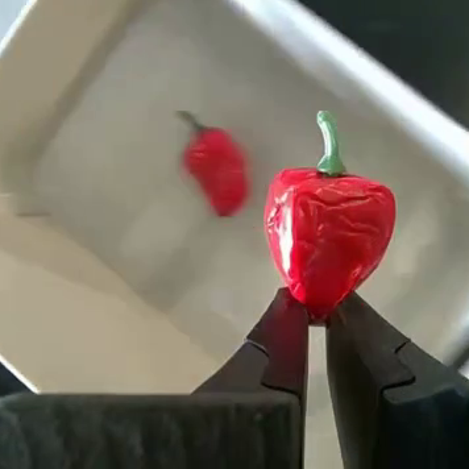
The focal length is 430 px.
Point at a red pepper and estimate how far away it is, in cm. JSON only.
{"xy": [330, 239], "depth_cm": 9.0}
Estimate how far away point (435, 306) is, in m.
0.182
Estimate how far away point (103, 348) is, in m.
0.155
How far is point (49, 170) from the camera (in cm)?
19.8
